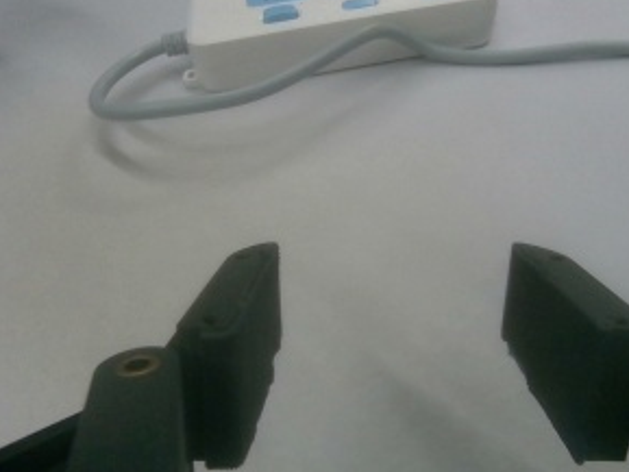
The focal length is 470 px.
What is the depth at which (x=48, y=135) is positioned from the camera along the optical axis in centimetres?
25.9

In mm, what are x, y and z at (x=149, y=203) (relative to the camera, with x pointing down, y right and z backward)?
(-14, -72, -213)

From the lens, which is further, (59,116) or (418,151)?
(59,116)

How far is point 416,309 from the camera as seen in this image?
16.0 centimetres

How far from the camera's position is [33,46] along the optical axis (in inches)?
13.10

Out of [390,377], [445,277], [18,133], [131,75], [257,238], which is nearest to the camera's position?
[390,377]

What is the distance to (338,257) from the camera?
0.587ft

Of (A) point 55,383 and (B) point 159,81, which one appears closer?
(A) point 55,383

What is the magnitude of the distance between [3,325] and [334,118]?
16.3cm

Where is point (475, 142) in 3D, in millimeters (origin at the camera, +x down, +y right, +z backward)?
(-43, 74, -211)

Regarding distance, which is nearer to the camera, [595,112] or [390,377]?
[390,377]

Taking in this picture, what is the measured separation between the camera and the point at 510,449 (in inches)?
4.99

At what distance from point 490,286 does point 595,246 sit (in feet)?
0.143

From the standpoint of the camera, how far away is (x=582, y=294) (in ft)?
0.245

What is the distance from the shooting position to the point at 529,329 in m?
0.086

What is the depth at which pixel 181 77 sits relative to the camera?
28.2 cm

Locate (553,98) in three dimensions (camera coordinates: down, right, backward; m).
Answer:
(-0.067, 0.117, -0.224)

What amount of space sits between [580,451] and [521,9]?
290 mm

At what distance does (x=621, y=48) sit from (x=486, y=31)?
7.0 cm

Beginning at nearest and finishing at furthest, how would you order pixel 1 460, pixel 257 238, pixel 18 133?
pixel 1 460 → pixel 257 238 → pixel 18 133

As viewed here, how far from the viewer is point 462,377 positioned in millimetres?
142

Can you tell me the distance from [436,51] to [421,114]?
1.87 inches

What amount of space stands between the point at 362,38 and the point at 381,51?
3.1 cm
